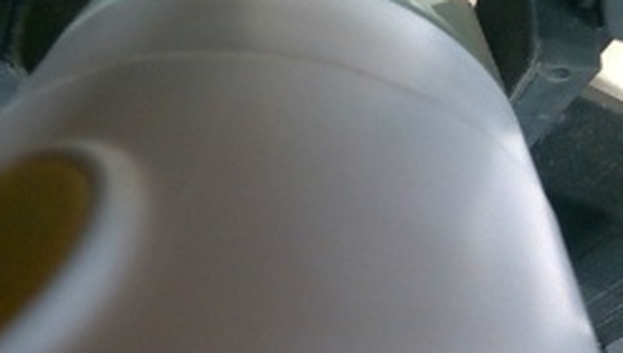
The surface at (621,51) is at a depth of forty-one centimetres.
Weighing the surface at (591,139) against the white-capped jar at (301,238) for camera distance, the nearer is the white-capped jar at (301,238).
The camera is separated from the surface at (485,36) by nine centimetres.
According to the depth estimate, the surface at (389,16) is six centimetres from the camera.
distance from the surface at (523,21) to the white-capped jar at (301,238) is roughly five centimetres
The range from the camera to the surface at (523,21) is seven centimetres.
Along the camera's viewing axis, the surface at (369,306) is four centimetres out.
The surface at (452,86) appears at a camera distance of six centimetres.
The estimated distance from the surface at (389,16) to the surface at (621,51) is forty-three centimetres.
